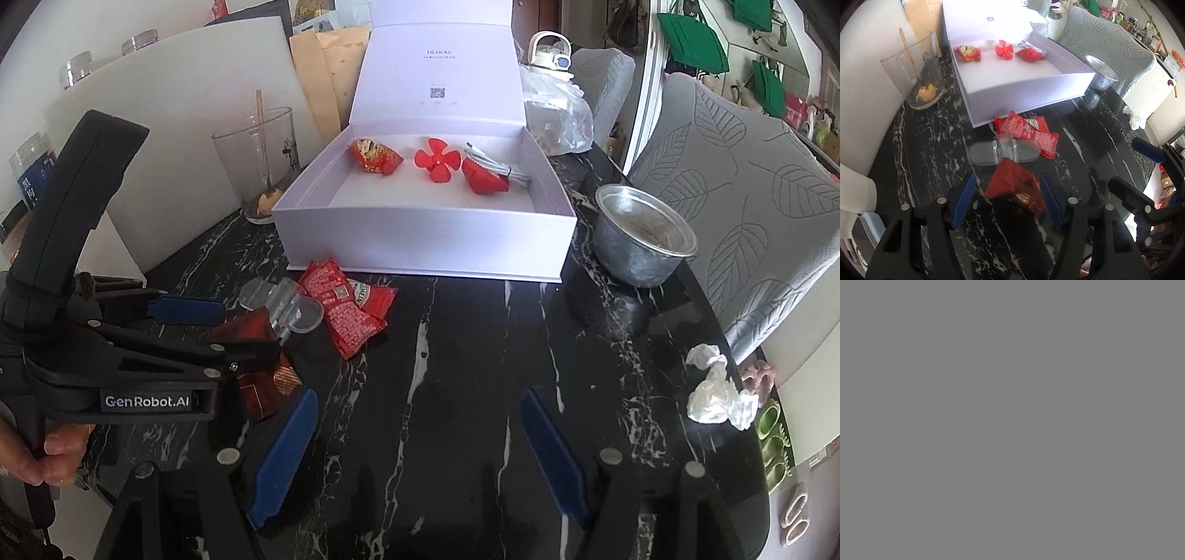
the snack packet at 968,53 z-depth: 23.3 centimetres
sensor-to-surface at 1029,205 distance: 11.8 centimetres
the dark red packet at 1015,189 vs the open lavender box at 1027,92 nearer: the dark red packet
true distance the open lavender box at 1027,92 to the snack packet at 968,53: 18.3 centimetres
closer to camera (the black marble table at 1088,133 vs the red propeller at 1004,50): the black marble table
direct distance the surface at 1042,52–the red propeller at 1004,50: 8.6 centimetres
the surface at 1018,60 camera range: 26.2 centimetres
